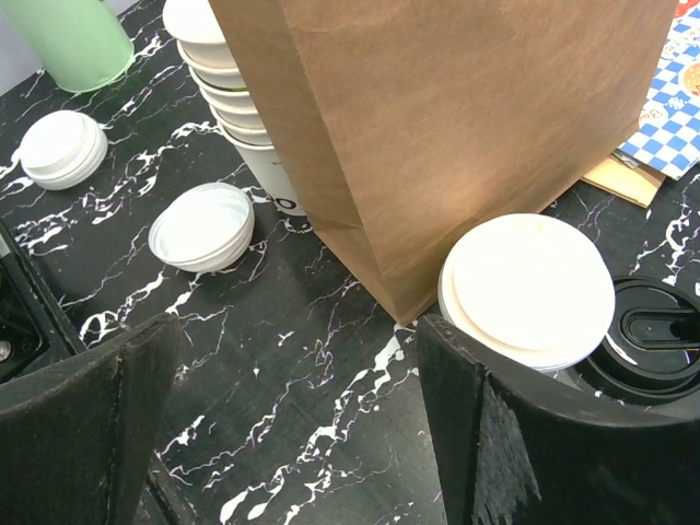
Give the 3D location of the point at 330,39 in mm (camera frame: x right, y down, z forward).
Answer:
(-6, -67, 143)

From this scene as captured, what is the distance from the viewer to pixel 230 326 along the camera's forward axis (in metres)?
0.392

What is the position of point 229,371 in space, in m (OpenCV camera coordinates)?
(-0.097, 0.087, 0.374)

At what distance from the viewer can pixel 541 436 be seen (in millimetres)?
71

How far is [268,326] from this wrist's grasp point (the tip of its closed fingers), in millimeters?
248

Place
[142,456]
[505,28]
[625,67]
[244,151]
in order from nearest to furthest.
1. [142,456]
2. [505,28]
3. [625,67]
4. [244,151]

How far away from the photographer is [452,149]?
0.736 ft

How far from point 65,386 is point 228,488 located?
29.1 centimetres

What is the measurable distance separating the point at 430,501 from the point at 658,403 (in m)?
0.167

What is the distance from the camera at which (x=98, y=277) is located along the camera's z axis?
42.9cm

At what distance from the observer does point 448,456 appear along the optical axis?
117 mm

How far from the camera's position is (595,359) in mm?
334

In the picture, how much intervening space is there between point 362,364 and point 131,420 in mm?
268

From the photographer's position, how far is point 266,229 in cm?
43.2

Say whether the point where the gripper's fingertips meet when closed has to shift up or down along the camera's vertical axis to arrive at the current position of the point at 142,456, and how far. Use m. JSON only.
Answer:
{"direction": "down", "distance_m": 0.031}

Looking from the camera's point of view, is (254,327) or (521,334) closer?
(521,334)

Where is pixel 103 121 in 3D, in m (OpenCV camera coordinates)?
(-0.283, -0.161, 0.524)

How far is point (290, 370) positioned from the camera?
0.370 m

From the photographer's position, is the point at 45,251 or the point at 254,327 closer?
the point at 254,327

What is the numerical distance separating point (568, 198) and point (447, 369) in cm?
34.5

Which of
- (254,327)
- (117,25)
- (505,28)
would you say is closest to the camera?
(505,28)

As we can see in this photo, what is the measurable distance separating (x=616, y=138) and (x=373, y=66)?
1.001 ft

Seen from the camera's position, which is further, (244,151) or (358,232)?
(244,151)

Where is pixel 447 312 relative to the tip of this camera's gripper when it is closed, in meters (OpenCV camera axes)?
(0.071, 0.008, 0.115)

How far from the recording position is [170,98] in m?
0.527

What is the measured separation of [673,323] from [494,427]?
30.8 centimetres

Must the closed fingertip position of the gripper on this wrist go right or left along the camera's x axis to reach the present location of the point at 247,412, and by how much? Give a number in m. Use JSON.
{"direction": "left", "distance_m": 0.061}
